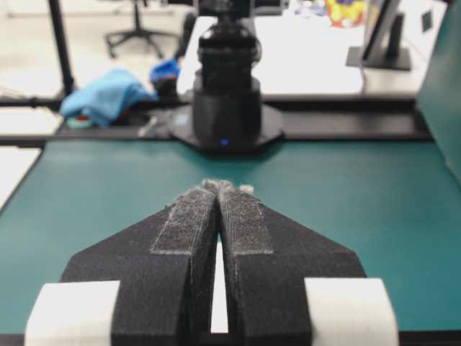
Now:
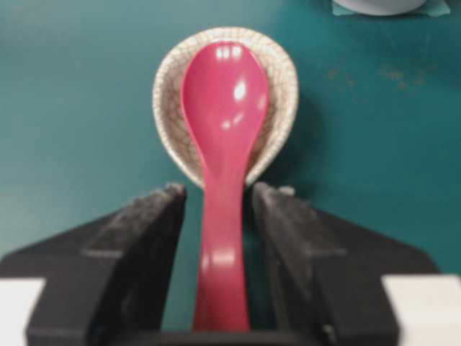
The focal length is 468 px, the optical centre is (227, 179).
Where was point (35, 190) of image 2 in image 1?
out of view
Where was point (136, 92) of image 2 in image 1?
out of view
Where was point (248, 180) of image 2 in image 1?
out of view
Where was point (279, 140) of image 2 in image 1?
out of view
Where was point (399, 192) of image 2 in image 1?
out of view
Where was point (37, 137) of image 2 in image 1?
out of view
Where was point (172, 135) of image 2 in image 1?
out of view
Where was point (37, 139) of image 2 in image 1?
out of view
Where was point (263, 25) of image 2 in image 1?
out of view
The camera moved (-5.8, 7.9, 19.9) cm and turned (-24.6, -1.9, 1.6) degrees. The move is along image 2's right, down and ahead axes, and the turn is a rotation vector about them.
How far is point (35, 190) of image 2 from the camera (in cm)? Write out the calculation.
Match in image 1: out of view, so can't triangulate
Depth by eye ~ 20.8 cm
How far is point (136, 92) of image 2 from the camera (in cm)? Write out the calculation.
Match in image 1: out of view, so can't triangulate
Depth by eye ~ 24.0 cm
